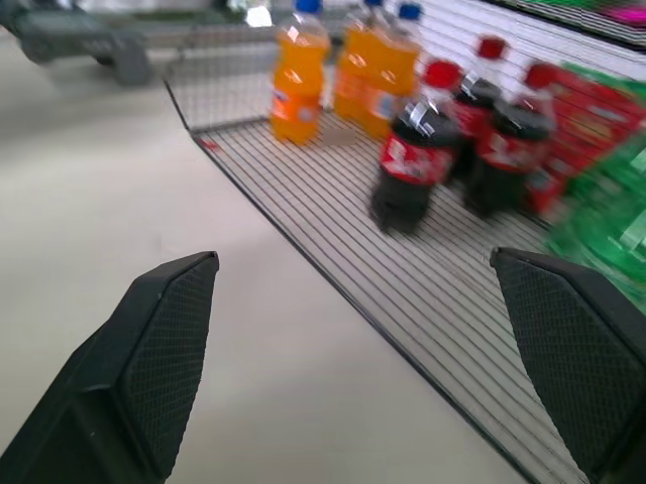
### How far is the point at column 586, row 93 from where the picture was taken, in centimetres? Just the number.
49.7

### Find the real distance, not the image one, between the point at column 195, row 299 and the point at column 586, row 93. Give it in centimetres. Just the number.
58.4

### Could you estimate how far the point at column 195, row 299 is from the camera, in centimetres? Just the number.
8.5

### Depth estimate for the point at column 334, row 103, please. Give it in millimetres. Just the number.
550

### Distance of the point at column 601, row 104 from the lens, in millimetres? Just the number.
483

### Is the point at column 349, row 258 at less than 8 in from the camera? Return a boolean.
false

